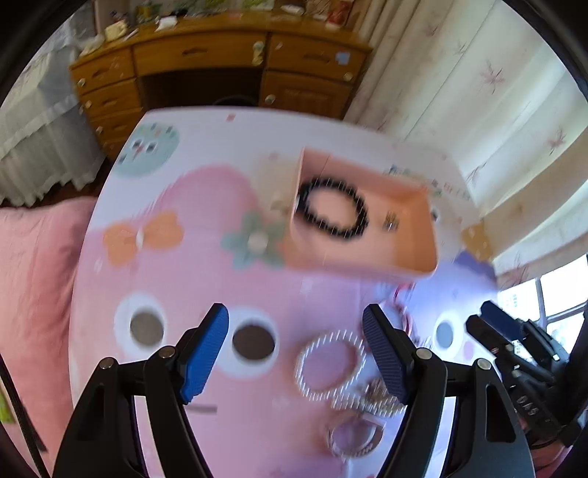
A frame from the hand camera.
Operator: What is the true 3D distance from the spot at (303, 400) to the spot at (431, 223) in millimetres?
Robot: The distance is about 248 millimetres.
Operator: Quick one: the spot at (393, 77) nearer the lens than the spot at (257, 442)?
Robot: No.
Operator: Which is closest to the camera between the spot at (431, 223) and the spot at (471, 232)?
Robot: The spot at (431, 223), I think.
Operator: What is the true 3D distance from the spot at (253, 363) to the spot at (393, 77) in millimetres?
Robot: Straight line: 729 millimetres.
